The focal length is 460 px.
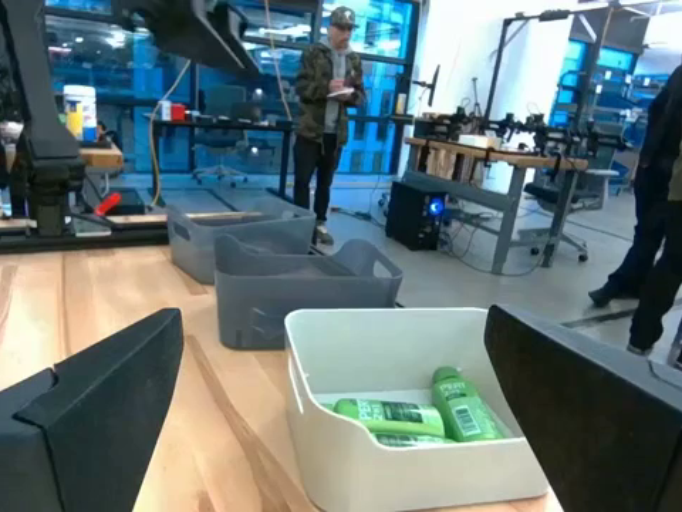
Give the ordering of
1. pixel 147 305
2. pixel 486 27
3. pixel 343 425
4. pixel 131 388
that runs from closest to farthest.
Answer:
1. pixel 131 388
2. pixel 343 425
3. pixel 147 305
4. pixel 486 27

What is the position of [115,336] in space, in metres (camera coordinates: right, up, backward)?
(-0.043, -0.015, -0.085)

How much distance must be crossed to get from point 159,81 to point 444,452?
12.594ft

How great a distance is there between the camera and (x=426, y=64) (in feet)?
13.863

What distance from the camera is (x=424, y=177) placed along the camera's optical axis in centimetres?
322.3

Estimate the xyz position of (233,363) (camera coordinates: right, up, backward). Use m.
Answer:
(-0.103, -0.102, -0.434)

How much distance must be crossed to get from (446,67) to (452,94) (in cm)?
24.0

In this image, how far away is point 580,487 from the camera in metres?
0.083

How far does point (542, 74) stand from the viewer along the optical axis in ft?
13.790

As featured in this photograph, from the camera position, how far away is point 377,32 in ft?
14.272

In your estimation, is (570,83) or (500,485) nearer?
(500,485)

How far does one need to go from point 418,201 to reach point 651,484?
3187 mm

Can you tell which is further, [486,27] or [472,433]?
[486,27]

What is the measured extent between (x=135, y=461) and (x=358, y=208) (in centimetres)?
409.4

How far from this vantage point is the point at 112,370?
0.071 meters

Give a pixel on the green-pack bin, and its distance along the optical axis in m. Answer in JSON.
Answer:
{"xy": [333, 334], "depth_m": 0.384}

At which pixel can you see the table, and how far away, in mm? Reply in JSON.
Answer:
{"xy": [486, 148], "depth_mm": 2763}

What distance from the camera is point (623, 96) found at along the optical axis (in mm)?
4627

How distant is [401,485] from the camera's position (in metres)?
0.282
